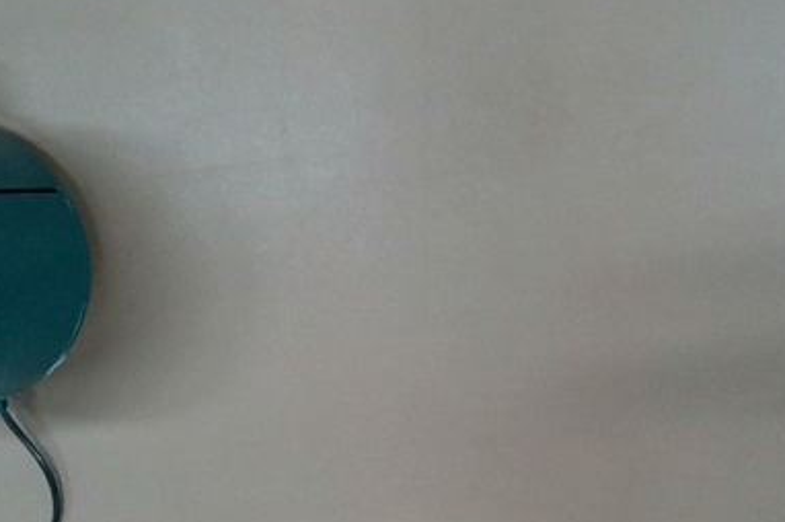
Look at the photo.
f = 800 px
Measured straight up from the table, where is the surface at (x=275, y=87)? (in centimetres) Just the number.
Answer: 0.0
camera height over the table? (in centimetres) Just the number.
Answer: 63.6
